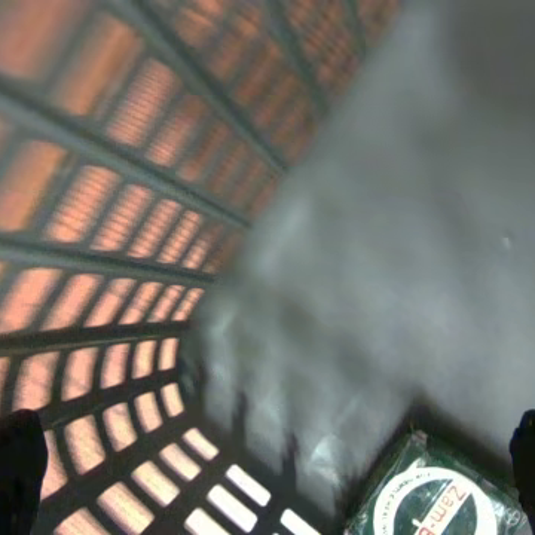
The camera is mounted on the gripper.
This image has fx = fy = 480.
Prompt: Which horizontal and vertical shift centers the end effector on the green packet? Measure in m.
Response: right by 0.075, down by 0.125

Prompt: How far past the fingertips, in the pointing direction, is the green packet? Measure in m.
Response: 0.086

